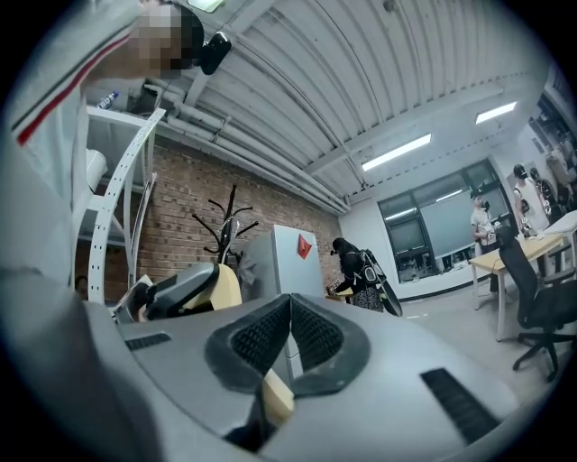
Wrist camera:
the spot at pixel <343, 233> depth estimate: 3.642 m.
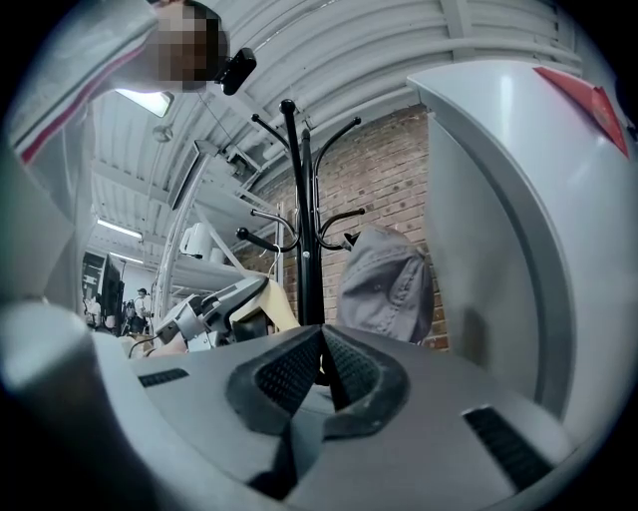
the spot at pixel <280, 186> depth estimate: 1.389 m.
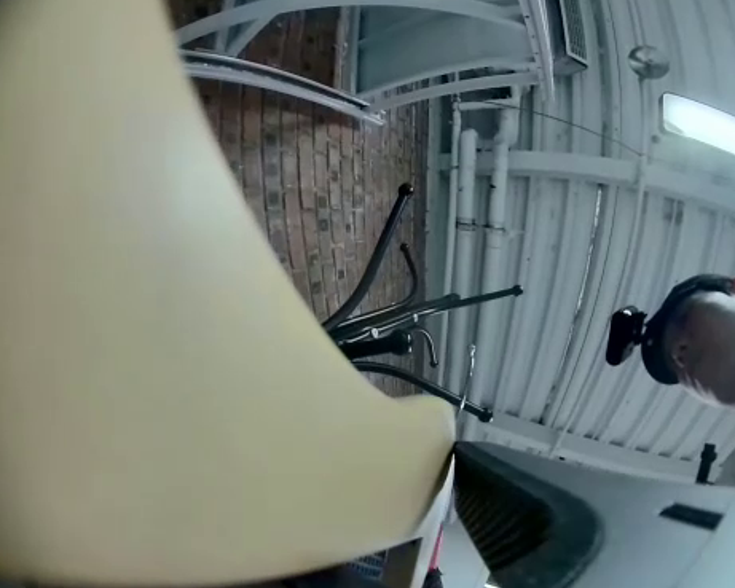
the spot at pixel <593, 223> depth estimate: 1.043 m.
